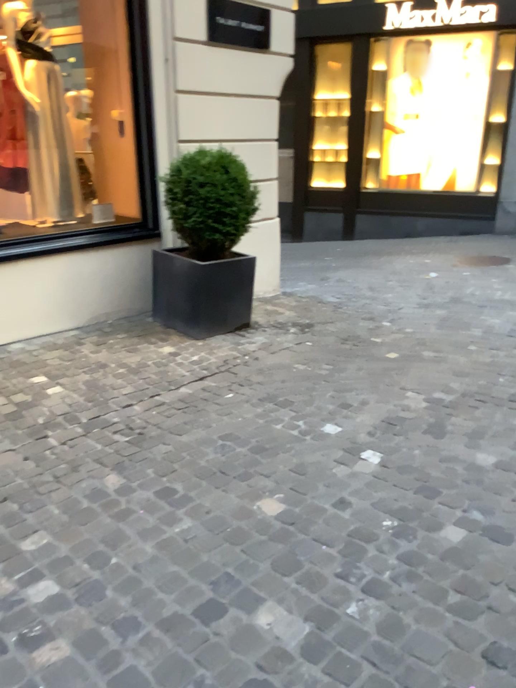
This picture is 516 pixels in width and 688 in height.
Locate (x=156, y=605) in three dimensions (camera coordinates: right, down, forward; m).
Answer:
(-0.31, 0.81, 1.72)

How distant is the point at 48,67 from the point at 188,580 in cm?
395

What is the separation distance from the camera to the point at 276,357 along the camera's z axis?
13.3 feet

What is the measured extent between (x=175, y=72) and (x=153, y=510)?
3.64m

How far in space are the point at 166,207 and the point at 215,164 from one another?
0.48m

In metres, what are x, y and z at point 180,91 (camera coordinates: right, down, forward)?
(-0.63, -2.02, 4.68)

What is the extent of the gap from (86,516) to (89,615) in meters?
0.55

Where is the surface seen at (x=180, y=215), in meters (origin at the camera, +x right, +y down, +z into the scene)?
(-0.57, -0.90, 4.21)

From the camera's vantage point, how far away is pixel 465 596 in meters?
1.71

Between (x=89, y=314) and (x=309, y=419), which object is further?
(x=89, y=314)

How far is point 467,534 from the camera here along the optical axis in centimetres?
200

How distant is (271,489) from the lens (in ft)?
7.68

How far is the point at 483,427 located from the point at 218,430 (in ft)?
4.39

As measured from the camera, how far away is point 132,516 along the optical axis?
2.18 meters

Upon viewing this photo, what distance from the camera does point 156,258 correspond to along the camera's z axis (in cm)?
437

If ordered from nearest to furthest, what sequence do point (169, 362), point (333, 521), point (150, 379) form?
point (333, 521) → point (150, 379) → point (169, 362)

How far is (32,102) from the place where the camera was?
4230 millimetres

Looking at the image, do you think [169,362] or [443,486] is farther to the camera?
[169,362]

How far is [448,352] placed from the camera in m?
4.07

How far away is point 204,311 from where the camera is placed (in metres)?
4.45

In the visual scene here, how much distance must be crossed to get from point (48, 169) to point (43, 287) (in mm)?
962

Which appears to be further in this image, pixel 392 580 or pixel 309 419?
pixel 309 419

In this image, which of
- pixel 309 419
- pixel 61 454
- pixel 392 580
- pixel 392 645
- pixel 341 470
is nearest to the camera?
pixel 392 645
